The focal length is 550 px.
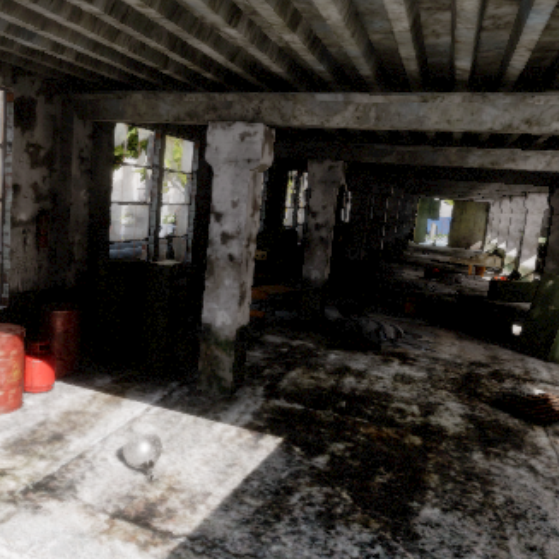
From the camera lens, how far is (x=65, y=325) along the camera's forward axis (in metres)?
7.90

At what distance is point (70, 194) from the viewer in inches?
333

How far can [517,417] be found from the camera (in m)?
8.67

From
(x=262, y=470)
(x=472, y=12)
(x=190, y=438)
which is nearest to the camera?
(x=472, y=12)

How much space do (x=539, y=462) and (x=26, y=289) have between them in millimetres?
7433

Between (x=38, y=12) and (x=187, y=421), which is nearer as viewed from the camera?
(x=38, y=12)

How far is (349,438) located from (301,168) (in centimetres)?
1381

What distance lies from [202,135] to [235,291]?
687cm

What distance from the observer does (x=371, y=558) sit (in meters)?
4.81

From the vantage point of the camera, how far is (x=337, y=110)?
720 centimetres

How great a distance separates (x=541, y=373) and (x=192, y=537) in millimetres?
8742

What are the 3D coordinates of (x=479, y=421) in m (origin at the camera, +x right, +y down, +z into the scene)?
(2.80, 2.03, 8.33)

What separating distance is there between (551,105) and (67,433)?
22.0ft

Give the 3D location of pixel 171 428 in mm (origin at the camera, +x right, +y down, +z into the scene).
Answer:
(-1383, 1855, 6758)

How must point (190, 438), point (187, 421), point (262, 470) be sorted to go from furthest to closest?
point (187, 421), point (190, 438), point (262, 470)

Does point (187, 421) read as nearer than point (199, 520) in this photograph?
No

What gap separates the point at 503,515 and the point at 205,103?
241 inches

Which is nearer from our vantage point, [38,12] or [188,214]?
[38,12]

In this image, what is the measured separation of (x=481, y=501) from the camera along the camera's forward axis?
19.8ft

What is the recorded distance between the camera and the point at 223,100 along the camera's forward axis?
756 cm

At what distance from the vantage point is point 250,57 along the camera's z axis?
6852 millimetres

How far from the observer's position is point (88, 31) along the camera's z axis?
5451 millimetres

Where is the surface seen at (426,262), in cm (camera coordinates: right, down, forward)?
(802, -101, 3208)
